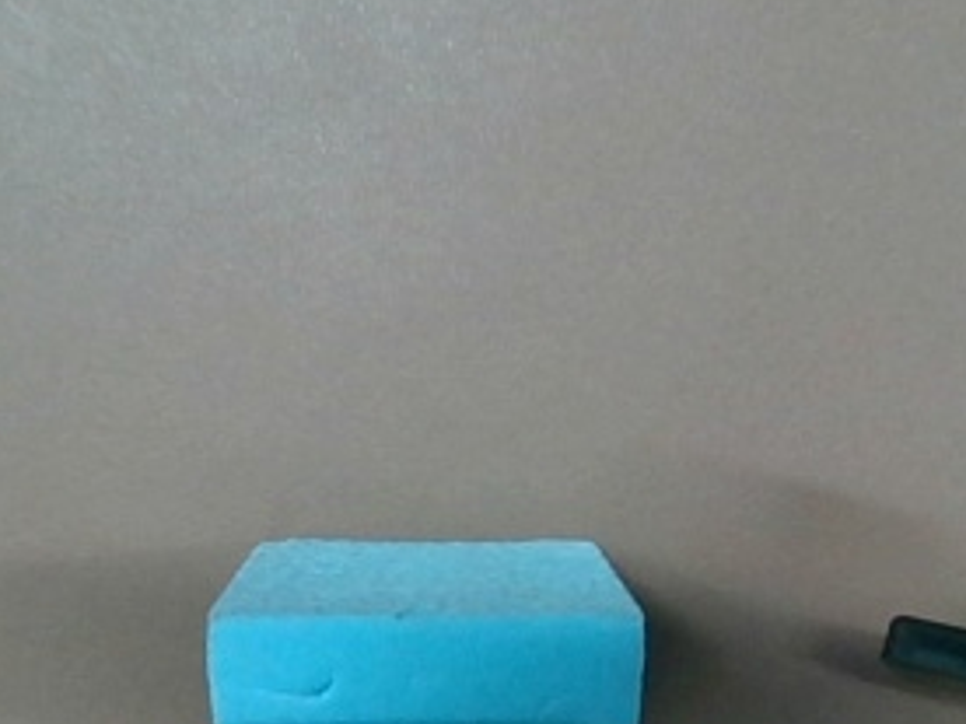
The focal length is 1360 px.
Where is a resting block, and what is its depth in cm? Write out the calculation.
Location: (337, 634)
Edges: (211, 634), (642, 638)
Apparent span = sqrt((642 - 211)**2 + (638 - 634)**2) = 431 px
Actual span ~ 5.6 cm
Distance from the camera = focal length * actual span / apparent span = 1360 * 5.6 / 431 = 17.7 cm
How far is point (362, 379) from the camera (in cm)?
23.2
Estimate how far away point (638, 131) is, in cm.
22.7
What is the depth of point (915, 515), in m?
0.242
